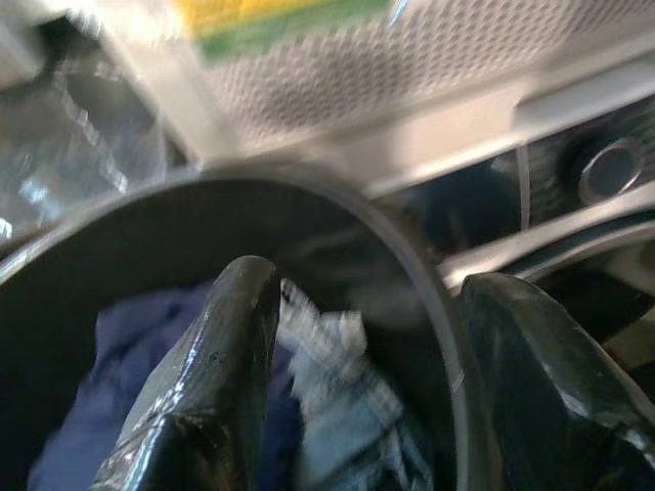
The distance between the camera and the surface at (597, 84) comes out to 29.6 centimeters.
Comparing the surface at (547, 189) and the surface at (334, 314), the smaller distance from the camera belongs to the surface at (334, 314).
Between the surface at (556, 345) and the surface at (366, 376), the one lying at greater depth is the surface at (366, 376).
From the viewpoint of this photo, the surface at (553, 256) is 38.0 centimeters away.
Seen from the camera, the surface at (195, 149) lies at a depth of 24.2 centimeters.
